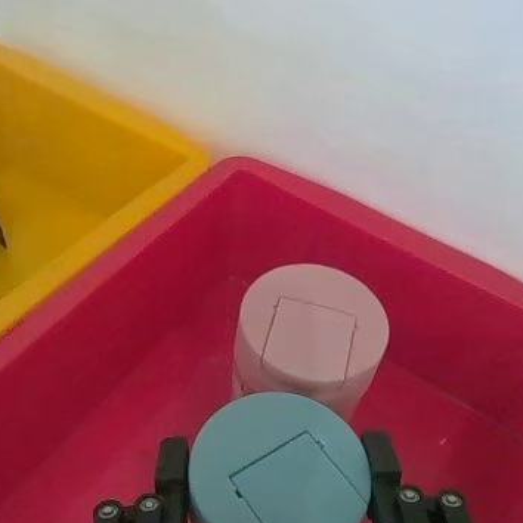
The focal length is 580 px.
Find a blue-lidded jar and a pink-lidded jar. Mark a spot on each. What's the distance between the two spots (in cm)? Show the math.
Blue-lidded jar: at (279, 474), depth ≈ 16.2 cm
Pink-lidded jar: at (312, 330), depth ≈ 18.6 cm
Offset in the image plane ≈ 4.2 cm
Depth offset = 18.6 - 16.2 = 2.4 cm
Distance = sqrt(offset in the image plane^2 + depth offset^2) = sqrt(4.2^2 + 2.4^2) = 4.8 cm
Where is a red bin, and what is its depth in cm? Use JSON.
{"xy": [429, 284], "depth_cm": 23.7}
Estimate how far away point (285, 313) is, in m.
0.190
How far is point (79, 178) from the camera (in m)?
0.313
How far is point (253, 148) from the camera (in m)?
0.270
